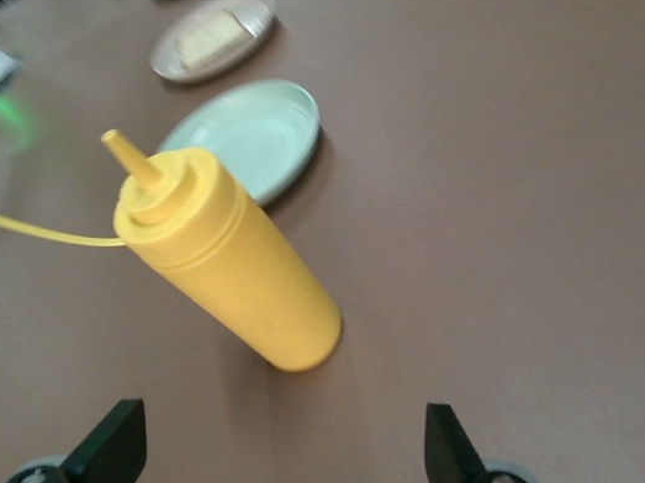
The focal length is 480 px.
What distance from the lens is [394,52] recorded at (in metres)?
0.524

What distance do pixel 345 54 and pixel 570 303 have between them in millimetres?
392

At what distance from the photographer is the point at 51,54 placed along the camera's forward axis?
3.285 feet

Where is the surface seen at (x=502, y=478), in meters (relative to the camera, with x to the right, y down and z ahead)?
(0.040, 0.052, 0.104)

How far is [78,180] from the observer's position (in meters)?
0.627

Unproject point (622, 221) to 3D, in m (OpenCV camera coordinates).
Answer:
(0.195, -0.013, 0.309)

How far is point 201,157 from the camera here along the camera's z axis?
0.726ft

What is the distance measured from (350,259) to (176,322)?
0.159m

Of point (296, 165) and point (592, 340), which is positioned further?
point (296, 165)

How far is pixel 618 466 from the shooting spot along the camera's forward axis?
234 millimetres

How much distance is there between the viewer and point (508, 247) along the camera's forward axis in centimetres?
32.8

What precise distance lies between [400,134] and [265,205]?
14.0cm

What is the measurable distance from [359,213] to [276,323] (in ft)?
0.493

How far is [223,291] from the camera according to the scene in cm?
24.6

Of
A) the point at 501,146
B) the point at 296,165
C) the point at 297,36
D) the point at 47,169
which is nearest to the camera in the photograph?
the point at 501,146

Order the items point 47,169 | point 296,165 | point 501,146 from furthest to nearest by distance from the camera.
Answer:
1. point 47,169
2. point 296,165
3. point 501,146

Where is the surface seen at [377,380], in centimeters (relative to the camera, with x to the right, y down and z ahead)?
(3.6, 8.9, 30.7)

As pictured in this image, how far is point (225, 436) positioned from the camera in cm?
32.5

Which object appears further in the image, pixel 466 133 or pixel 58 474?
pixel 466 133

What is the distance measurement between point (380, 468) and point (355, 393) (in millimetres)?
48

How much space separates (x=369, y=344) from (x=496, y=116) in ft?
0.748

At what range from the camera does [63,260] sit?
531 mm

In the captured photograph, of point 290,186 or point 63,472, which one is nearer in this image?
point 63,472
